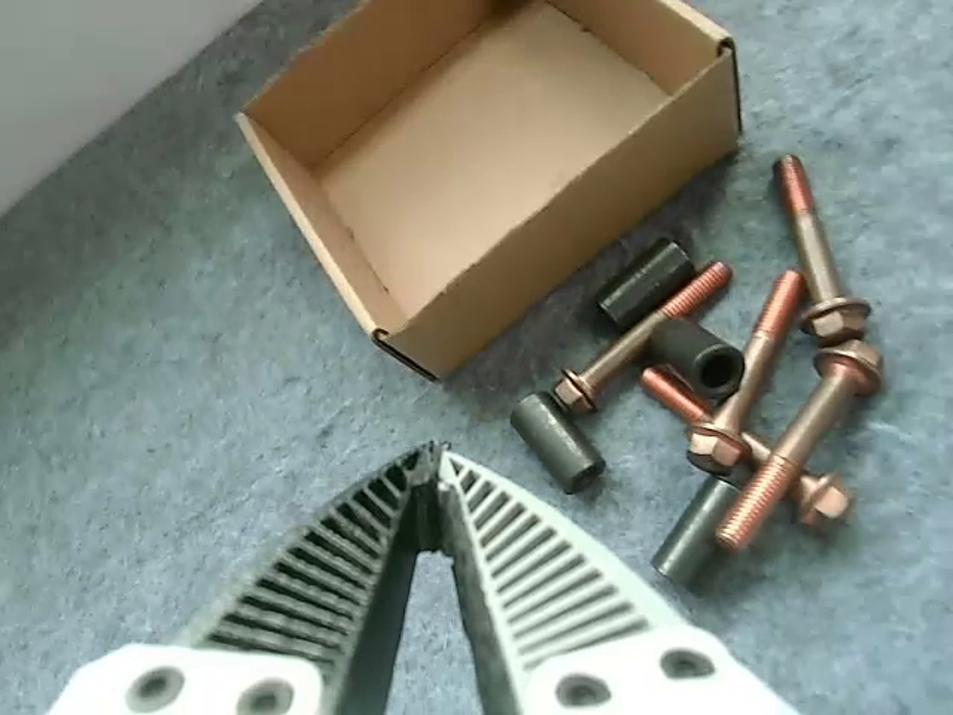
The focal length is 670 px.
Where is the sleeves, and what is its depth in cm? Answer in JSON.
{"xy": [559, 441], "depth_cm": 22.9}
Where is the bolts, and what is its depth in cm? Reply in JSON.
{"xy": [797, 449], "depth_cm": 19.7}
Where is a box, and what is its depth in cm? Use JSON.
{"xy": [581, 253], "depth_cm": 25.5}
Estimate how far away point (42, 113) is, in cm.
42.2
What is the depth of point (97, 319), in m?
0.383
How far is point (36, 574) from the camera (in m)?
0.335
